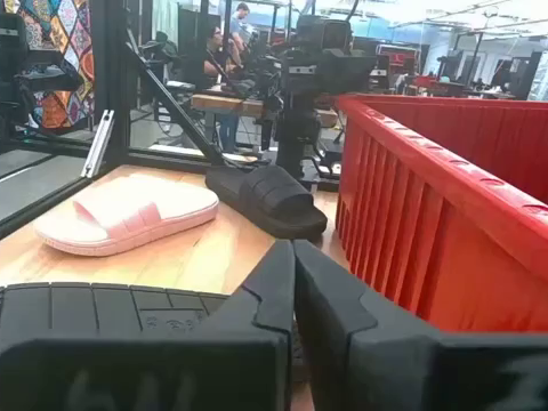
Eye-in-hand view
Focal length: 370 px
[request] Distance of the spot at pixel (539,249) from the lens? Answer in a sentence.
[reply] Judging by eye, the spot at pixel (539,249) is 128 mm from the camera.
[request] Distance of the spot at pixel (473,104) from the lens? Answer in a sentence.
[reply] Judging by eye, the spot at pixel (473,104) is 573 mm from the camera.
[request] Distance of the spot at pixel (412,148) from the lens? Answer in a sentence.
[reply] Judging by eye, the spot at pixel (412,148) is 242 mm from the camera.
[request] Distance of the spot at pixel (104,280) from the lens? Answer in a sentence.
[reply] Judging by eye, the spot at pixel (104,280) is 396 mm from the camera.
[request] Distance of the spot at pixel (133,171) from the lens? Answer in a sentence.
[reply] Judging by eye, the spot at pixel (133,171) is 741 mm from the camera.
